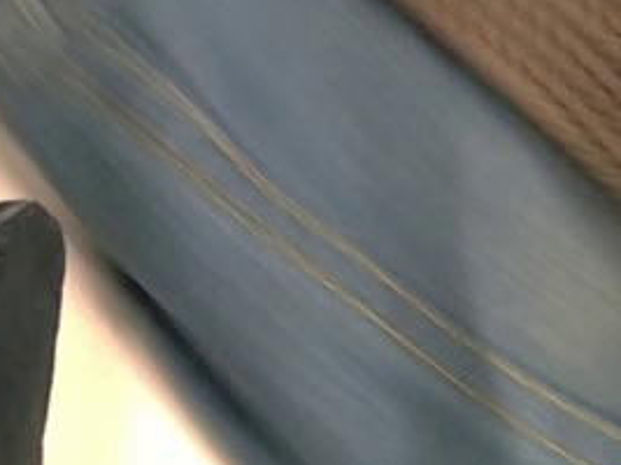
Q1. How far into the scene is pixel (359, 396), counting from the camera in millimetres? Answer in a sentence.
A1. Its depth is about 128 mm.

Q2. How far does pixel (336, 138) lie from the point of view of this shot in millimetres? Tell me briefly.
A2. Maybe 128 mm.

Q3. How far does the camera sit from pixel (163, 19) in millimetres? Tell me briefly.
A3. 133 mm, roughly.

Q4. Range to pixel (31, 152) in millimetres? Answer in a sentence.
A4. I'd say 136 mm.

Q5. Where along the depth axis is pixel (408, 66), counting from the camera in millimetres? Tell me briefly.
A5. 128 mm or so.

